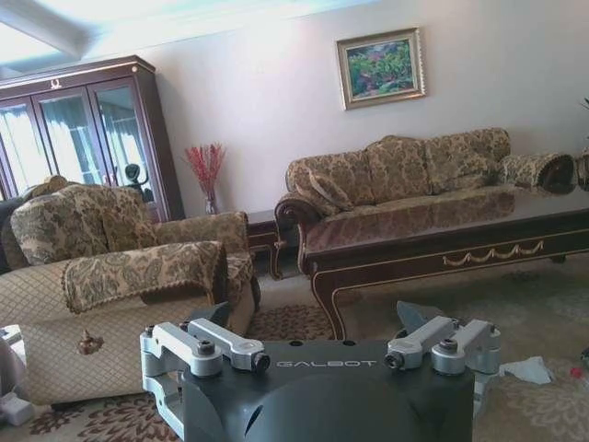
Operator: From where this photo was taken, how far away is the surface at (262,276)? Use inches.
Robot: The surface at (262,276) sits about 124.3in away.
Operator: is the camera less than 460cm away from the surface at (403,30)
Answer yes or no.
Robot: Yes
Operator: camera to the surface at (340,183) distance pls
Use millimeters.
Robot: 3343mm or so.
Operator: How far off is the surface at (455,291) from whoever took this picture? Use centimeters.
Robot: That's 221.0cm.
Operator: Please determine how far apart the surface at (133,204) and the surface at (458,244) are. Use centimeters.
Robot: About 182.6cm.
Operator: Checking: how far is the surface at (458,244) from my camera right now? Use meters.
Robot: About 1.643m.
